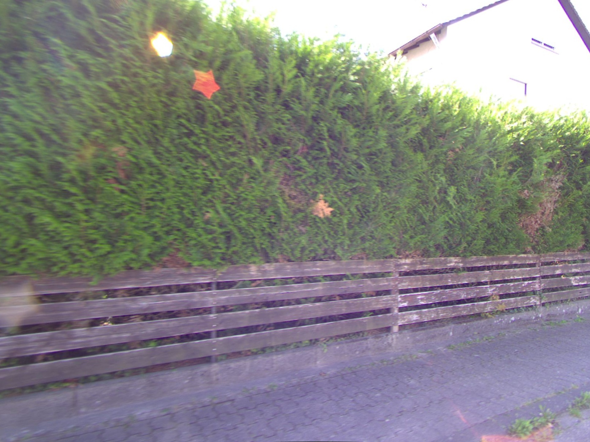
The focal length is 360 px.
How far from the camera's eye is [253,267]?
3413 millimetres

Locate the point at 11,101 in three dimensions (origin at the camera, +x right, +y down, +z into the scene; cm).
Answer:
(-175, -71, 238)

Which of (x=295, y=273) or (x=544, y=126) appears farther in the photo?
(x=544, y=126)

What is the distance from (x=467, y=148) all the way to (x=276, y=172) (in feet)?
8.59

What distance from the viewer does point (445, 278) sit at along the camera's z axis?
4.55 meters

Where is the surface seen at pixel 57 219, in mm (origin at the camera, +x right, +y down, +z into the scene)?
(-1664, -9, 2677)

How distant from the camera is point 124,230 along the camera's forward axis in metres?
2.80

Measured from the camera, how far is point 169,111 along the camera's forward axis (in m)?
2.76

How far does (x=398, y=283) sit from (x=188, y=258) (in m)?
2.44

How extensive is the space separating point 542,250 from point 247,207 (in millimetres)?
4823

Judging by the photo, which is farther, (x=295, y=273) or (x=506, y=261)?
(x=506, y=261)

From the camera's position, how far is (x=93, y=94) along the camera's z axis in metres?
2.53

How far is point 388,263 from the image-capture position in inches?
161

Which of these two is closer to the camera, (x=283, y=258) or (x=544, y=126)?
(x=283, y=258)

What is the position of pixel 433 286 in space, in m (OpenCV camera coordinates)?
(2.01, 0.92, 5.14)

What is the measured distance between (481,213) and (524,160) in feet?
3.47

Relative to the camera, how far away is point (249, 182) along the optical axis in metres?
3.23

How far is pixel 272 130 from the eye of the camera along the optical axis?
3.20 m

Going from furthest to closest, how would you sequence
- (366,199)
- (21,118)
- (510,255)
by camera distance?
(510,255) > (366,199) > (21,118)

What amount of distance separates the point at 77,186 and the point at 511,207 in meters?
5.01

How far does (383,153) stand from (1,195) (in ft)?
10.5

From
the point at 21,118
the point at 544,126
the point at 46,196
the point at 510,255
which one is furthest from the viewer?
the point at 510,255

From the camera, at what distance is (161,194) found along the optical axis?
2.94 m
